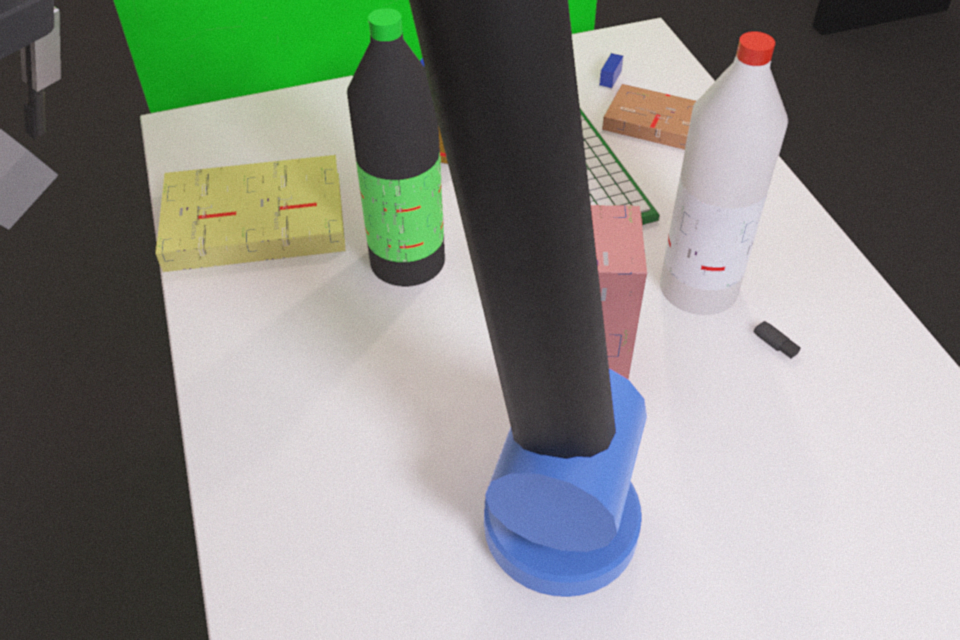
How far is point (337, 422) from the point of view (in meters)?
0.934

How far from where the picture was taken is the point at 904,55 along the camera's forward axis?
115.80 inches

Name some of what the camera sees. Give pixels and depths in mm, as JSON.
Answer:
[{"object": "book", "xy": [250, 213], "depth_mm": 1098}]

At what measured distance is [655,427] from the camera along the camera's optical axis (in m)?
0.926

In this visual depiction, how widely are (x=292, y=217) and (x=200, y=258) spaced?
0.376 ft

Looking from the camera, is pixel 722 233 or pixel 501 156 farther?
pixel 722 233

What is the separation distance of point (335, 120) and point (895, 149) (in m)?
1.939

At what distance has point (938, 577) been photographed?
2.681 ft

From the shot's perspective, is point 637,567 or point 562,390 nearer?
point 562,390

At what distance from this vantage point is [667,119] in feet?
4.016

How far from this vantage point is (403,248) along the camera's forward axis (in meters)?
1.013

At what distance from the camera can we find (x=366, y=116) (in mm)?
891

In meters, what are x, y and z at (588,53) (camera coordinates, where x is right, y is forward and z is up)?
(0.159, 1.369, 0.390)

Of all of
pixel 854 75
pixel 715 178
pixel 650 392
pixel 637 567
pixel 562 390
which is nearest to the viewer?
pixel 562 390

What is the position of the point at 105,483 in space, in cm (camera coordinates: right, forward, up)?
(-77.2, 192.7, -33.7)

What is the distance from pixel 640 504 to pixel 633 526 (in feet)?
0.085

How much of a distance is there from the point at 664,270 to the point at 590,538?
387mm

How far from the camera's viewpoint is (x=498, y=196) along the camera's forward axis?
0.529 m
